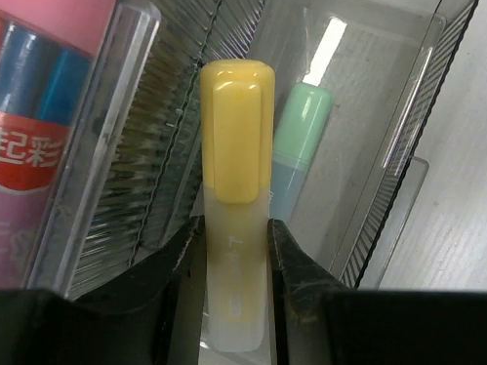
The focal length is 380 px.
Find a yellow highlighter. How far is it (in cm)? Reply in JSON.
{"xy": [233, 152], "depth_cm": 12.2}
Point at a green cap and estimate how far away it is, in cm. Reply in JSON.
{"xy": [299, 133], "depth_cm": 23.2}
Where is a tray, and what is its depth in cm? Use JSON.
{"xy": [406, 94], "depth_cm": 22.0}
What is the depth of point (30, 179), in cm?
10.3
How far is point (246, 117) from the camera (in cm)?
11.8
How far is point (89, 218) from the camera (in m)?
0.088
